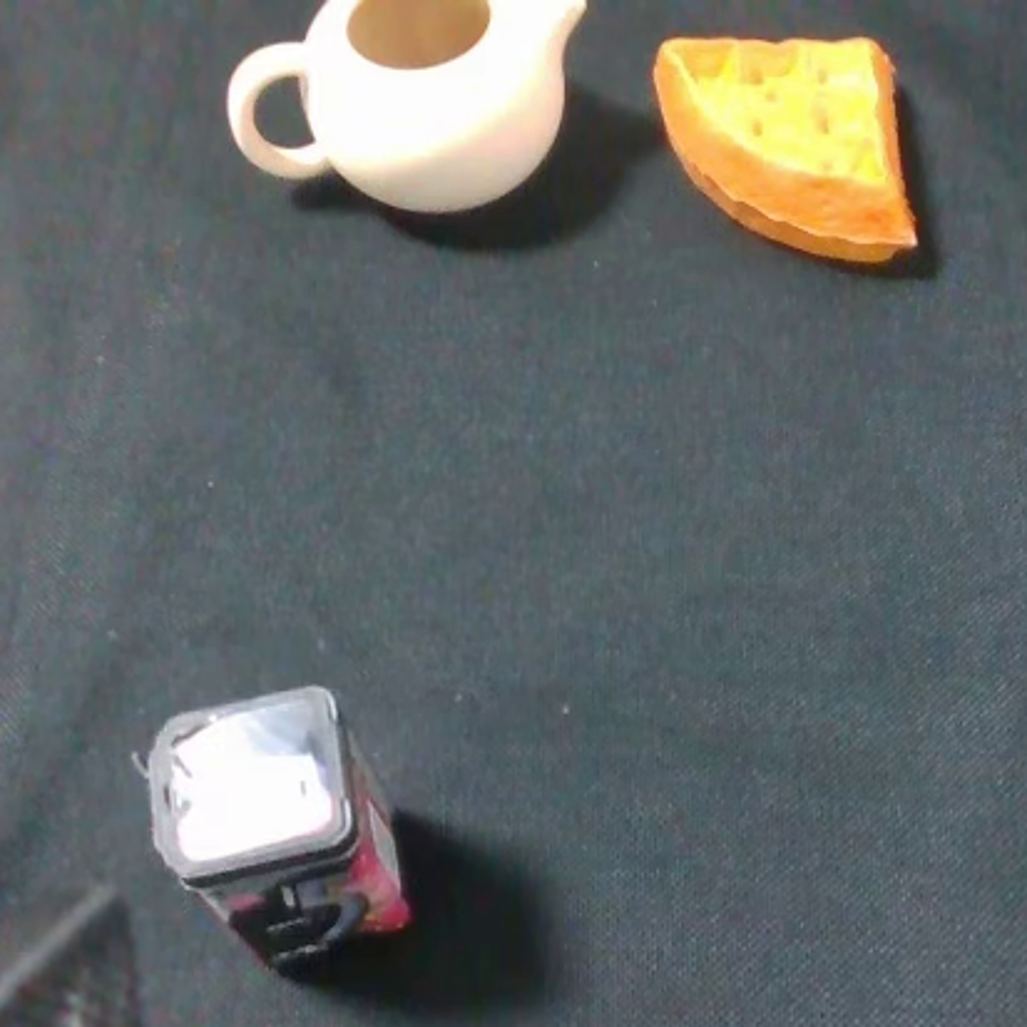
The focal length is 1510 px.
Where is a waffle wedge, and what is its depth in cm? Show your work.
Location: (789, 142)
Endpoints: (675, 151), (898, 151)
Size in the image = 898 - 675 = 223 px
Actual size ~ 7.7 cm
Depth = focal length * actual size / size in the image = 1510 * 7.7 / 223 = 52.1 cm
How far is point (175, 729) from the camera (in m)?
0.352
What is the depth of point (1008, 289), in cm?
50.9
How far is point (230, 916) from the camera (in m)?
0.360
